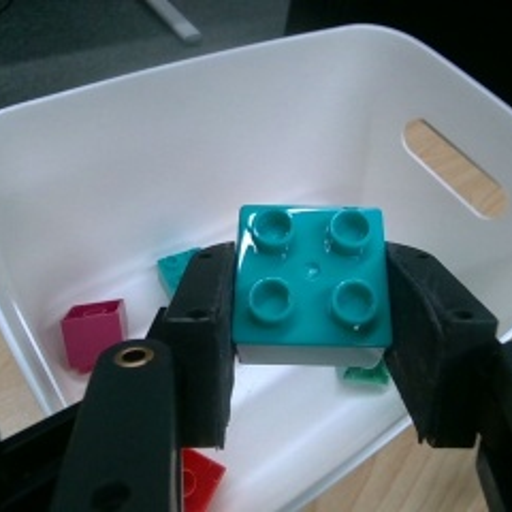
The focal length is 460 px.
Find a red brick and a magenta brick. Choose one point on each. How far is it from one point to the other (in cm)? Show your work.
Red brick: pixel (199, 478), depth ≈ 23.3 cm
Magenta brick: pixel (92, 331), depth ≈ 25.6 cm
Gap across the image ≈ 9.4 cm
Depth gap = 25.6 - 23.3 = 2.3 cm
Distance = sqrt(gap across the image^2 + depth gap^2) = sqrt(9.4^2 + 2.3^2) = 9.7 cm
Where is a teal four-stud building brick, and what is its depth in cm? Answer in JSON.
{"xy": [312, 280], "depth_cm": 9.6}
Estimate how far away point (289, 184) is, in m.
0.354
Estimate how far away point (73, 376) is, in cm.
26.2
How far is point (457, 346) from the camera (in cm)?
7.1
